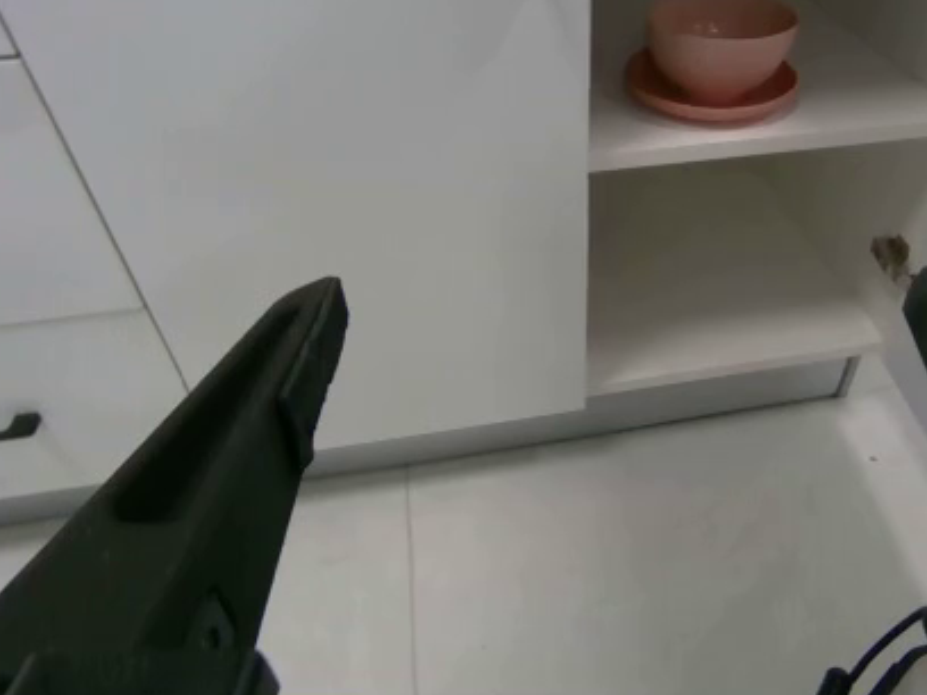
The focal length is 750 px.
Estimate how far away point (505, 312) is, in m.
0.70
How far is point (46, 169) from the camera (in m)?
0.54
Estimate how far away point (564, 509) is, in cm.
83.0
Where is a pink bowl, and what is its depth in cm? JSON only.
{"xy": [705, 19], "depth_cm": 74.0}
